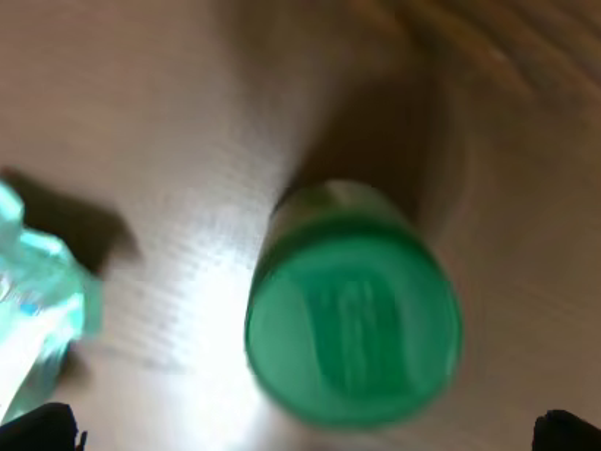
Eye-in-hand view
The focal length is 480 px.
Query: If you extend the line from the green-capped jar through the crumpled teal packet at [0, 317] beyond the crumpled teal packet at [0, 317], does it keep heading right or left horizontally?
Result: left
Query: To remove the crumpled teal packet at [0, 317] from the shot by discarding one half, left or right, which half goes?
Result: left
